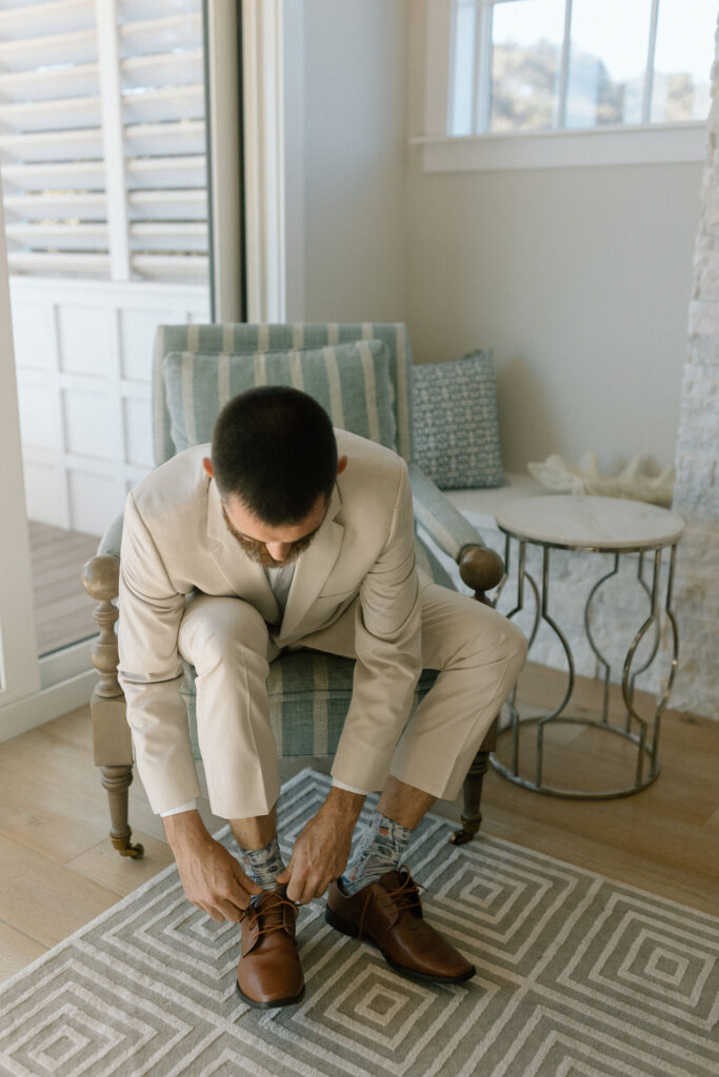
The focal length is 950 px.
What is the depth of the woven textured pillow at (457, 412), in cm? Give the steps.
Opposite edges: (450, 360), (462, 489)
Actual size ≈ 35.8 cm
Size in the image = √((462 − 450)² + (489 − 360)²) = 130 px
Distance from the camera = focal length × actual size / size in the image = 950 × 35.8 / 130 = 261.6 cm
